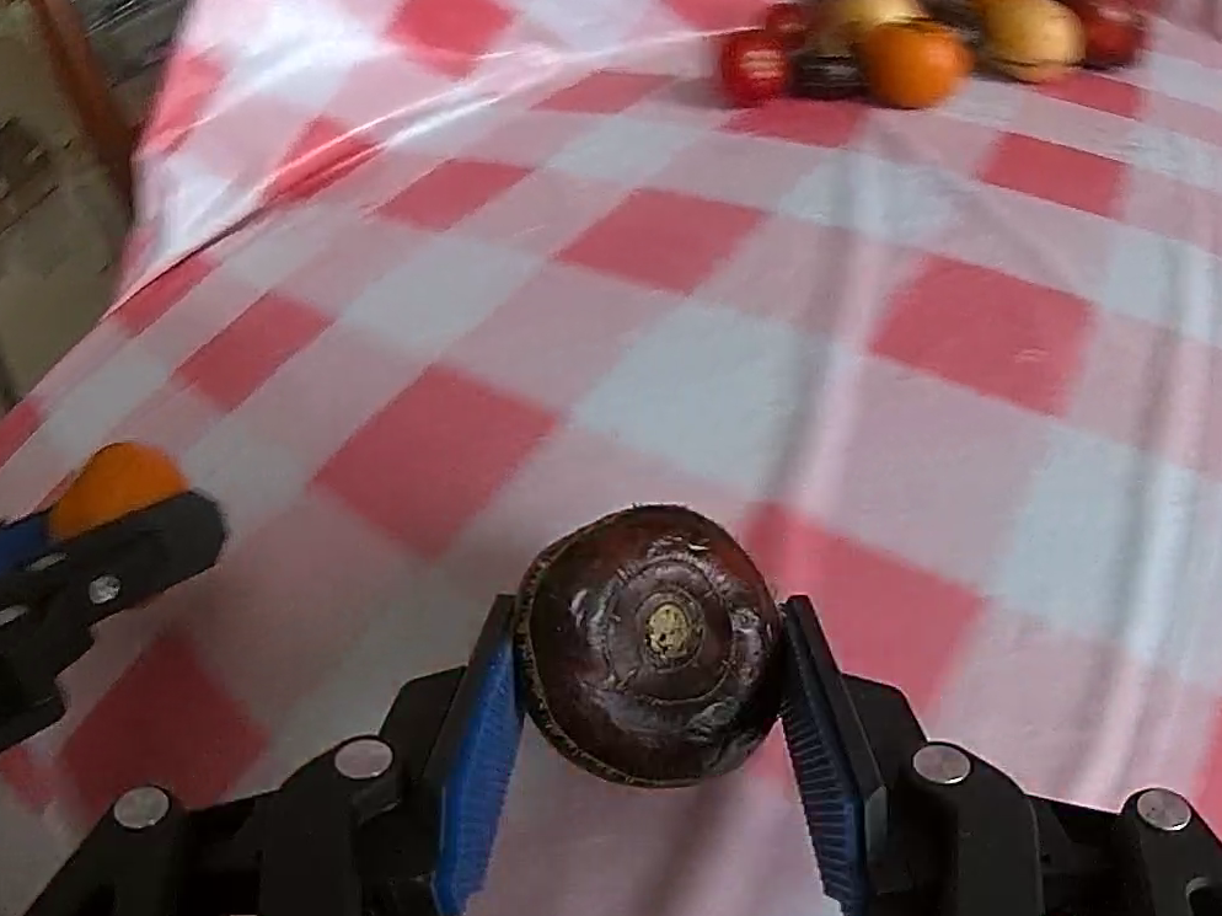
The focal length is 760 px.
Input: In top-left-origin pixel coordinates, is the y of the dark brown fruit located at (642, 617) minus the y of the tomato located at (751, 57) positive or negative?
Output: Positive.
Input: In a depth map from this camera where larger values mean farther, would the tomato located at (751, 57) have a smaller value than the dark brown fruit located at (642, 617)?
Output: No.
